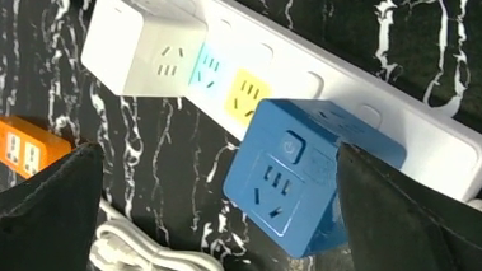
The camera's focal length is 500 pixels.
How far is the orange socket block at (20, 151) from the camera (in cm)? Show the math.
True span: about 5.6 cm
Endpoints: (13, 168), (34, 125)
Apparent span = sqrt((34 - 13)^2 + (168 - 125)^2) = 48 px
Depth = focal length * true span / apparent span = 500 * 5.6 / 48 = 58.3 cm
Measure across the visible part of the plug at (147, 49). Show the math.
True span: about 8.0 cm
Endpoints: (88, 34), (195, 62)
Apparent span = sqrt((195 - 88)^2 + (62 - 34)^2) = 111 px
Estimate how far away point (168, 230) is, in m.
0.43
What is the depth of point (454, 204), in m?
0.10
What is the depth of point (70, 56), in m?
0.56
